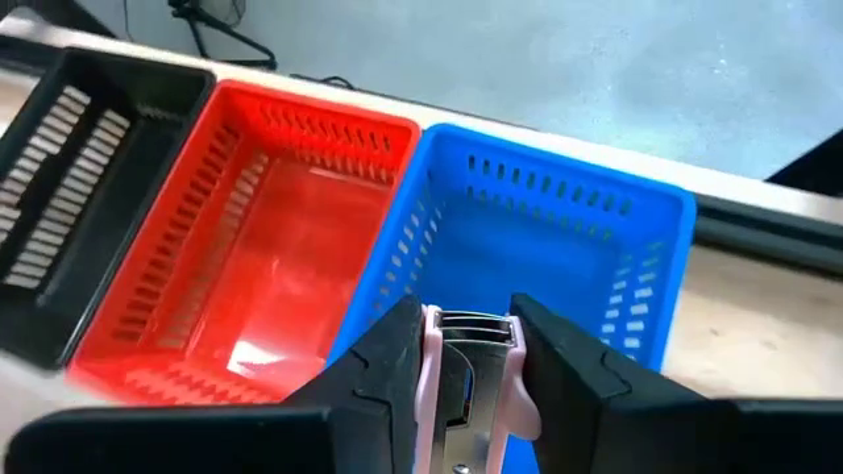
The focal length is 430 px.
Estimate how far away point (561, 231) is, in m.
0.21
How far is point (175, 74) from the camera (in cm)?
22.3
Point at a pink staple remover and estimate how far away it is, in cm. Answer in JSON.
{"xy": [476, 407], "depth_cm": 8.7}
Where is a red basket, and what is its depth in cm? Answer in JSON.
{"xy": [217, 320], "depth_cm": 23.2}
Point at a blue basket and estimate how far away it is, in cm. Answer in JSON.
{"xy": [516, 219], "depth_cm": 22.1}
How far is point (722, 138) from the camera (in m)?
1.11
